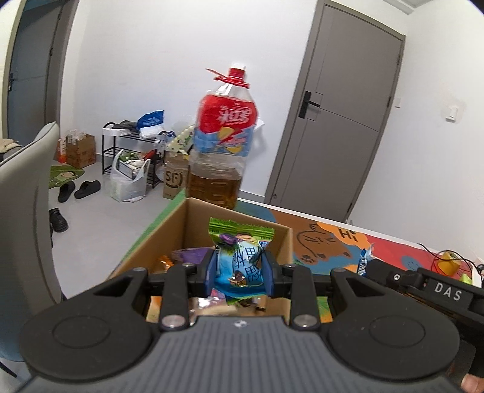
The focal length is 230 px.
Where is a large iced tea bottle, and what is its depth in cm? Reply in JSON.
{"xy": [227, 112], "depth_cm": 36.1}
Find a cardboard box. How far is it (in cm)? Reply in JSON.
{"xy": [81, 154], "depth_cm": 186.3}
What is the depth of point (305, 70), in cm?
151.5
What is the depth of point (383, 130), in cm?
161.0
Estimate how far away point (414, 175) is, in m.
1.14
